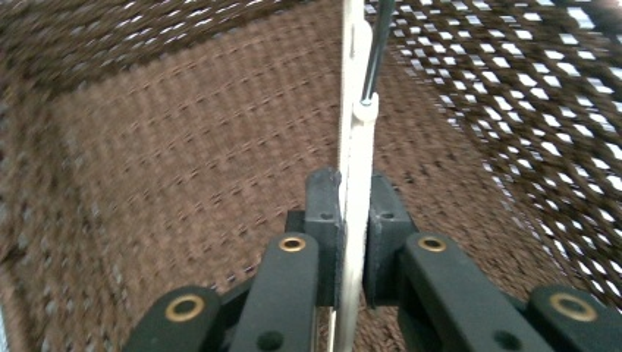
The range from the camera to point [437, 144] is 22.8 cm.
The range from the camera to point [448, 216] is 21.0 cm.
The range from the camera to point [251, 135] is 22.8 cm.
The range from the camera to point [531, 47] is 15.5 cm.
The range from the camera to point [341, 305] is 8.2 cm.
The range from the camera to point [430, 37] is 21.7 cm.
